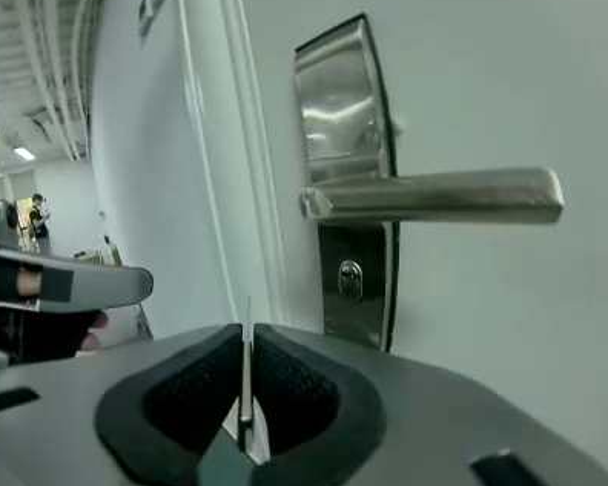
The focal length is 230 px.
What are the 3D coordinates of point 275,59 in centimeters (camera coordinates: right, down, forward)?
(-2.0, -17.4, 18.1)

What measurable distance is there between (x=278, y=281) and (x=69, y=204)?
4908 millimetres

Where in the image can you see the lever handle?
(436, 197)

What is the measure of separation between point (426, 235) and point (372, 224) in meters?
0.038

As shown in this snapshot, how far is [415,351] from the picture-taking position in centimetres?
18.9

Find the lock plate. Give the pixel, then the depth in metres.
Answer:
[343, 108], 0.154 metres

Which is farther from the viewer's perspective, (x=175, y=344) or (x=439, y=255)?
(x=439, y=255)

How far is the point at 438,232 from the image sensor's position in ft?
0.503

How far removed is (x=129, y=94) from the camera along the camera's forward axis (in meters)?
0.507

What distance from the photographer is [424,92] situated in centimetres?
12.6

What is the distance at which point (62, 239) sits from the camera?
9.010ft

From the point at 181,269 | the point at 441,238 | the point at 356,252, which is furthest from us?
the point at 181,269

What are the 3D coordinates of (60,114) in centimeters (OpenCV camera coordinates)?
(-262.3, -139.1, 143.2)

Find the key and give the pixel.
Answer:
[247,353]

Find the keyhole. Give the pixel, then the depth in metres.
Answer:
(352, 276), 0.198 metres

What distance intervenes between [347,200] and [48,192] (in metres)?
5.192

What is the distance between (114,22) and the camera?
478 millimetres

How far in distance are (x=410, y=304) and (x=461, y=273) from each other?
4.6 centimetres

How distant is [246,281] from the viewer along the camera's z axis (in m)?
0.304

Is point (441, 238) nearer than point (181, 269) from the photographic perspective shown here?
Yes

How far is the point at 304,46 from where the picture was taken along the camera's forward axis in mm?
157
